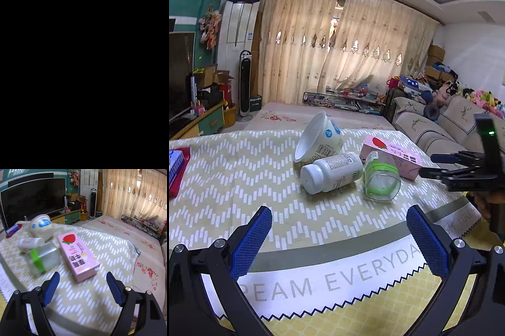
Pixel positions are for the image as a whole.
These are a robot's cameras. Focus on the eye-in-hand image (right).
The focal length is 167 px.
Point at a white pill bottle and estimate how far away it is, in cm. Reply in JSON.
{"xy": [332, 172], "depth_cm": 21.0}
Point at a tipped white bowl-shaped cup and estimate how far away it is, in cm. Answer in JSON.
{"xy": [318, 137], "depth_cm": 22.7}
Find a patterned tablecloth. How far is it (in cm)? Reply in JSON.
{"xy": [230, 173], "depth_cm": 21.5}
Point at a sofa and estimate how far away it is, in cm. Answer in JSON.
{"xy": [460, 130], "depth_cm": 154.7}
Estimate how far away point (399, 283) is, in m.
0.136
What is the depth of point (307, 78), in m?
2.373
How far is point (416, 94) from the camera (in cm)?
202.8
